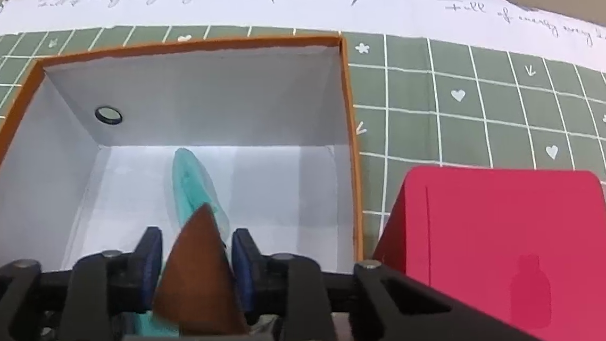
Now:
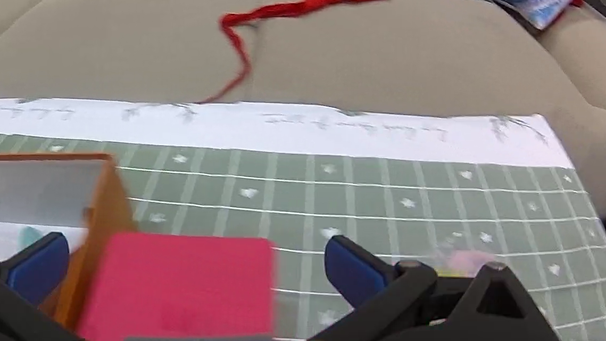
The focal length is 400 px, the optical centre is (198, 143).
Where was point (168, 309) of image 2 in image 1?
[516, 293]
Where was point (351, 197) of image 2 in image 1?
[559, 108]
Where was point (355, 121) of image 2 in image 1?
[535, 17]
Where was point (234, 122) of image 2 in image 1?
[410, 6]
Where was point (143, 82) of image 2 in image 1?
out of view
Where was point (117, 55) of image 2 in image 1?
out of view
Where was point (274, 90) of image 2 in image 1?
out of view
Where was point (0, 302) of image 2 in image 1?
on the gripper
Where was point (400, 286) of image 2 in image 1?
on the gripper
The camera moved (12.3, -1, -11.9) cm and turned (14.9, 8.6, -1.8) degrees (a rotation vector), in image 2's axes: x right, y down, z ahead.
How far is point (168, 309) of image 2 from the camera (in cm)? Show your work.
Same point in image 1: (516, 293)
Lens distortion: too large to triangulate
Depth by eye ≈ 22.7 cm
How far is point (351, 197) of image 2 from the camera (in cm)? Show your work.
Same point in image 1: (559, 108)
Lens distortion: too large to triangulate
Depth by eye ≈ 42.0 cm
